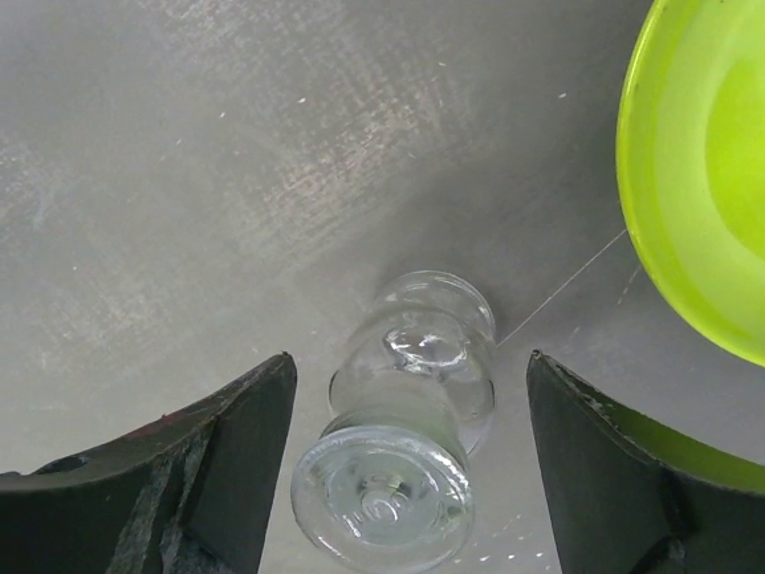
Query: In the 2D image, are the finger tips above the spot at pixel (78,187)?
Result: no
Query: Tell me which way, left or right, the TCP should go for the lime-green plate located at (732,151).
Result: right
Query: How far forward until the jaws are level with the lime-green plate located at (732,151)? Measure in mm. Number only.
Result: 47
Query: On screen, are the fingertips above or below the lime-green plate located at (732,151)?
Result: below
